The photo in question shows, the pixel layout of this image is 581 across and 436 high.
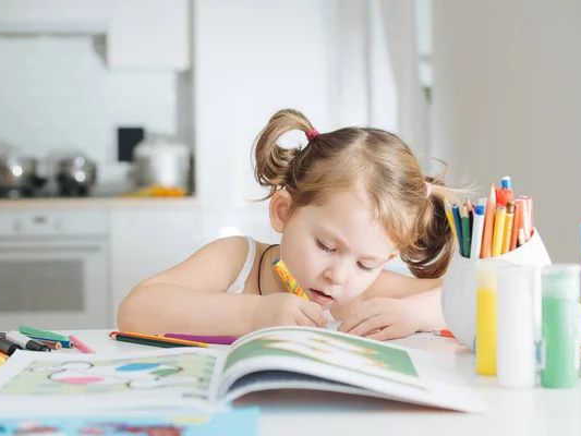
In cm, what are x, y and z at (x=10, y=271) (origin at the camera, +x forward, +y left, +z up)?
(371, 125, -24)

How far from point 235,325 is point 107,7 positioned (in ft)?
10.7

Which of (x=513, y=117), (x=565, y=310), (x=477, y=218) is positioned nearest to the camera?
(x=565, y=310)

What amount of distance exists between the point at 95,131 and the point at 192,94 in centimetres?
54

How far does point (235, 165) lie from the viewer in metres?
3.92

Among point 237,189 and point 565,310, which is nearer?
point 565,310

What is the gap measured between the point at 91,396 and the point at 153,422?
10 cm

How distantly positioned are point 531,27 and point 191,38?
2.22 meters

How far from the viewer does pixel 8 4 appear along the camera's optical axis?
3.95m

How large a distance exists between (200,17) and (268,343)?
3447 millimetres

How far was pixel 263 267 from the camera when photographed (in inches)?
55.3

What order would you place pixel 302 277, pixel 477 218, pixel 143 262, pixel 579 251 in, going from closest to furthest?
1. pixel 477 218
2. pixel 302 277
3. pixel 579 251
4. pixel 143 262

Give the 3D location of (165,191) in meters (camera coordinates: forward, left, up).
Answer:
(3.80, 0.57, 0.12)

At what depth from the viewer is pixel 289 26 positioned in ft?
13.0

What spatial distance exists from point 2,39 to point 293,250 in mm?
3527

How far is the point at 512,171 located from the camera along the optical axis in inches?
90.5

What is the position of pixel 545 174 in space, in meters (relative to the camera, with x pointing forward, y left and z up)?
(2.03, -0.62, 0.11)

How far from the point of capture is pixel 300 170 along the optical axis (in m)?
1.27

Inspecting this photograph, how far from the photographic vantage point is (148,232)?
3.73m

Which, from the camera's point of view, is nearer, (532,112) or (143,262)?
(532,112)

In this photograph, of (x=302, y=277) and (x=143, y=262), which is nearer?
(x=302, y=277)

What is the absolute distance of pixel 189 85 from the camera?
430 centimetres

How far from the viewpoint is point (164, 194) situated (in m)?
3.81
